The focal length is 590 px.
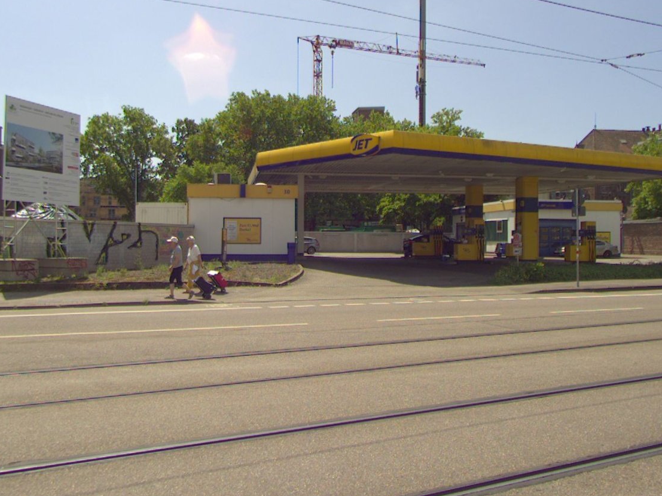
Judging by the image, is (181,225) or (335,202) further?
(335,202)

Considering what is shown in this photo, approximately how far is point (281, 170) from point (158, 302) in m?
21.4

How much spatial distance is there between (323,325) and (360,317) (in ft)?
4.77

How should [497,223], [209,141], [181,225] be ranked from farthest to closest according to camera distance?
[209,141], [497,223], [181,225]

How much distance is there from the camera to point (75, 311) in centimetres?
1126

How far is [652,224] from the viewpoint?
6147 cm

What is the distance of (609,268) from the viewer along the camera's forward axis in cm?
2641

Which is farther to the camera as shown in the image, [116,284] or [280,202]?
[280,202]

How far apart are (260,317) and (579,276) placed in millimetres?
16655

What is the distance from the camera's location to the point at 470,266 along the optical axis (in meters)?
27.9

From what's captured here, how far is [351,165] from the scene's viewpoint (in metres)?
31.5

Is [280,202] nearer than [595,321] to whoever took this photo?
No

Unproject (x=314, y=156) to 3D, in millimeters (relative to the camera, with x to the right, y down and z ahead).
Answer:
(-815, -4038, 26809)

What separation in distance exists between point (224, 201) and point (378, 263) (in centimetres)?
775

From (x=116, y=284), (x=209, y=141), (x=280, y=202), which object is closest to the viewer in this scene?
(x=116, y=284)

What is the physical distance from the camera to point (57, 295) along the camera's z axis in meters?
13.7

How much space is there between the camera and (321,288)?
58.0 ft

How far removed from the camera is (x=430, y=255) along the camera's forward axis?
34335 millimetres

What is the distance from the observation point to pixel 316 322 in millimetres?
10020

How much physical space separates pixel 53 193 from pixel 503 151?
734 inches

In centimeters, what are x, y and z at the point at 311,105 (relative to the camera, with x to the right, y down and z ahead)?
(-230, -1600, 6845)

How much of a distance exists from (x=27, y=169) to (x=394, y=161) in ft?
59.0

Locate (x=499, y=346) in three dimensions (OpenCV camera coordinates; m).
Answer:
(2.26, 1.29, 8.40)
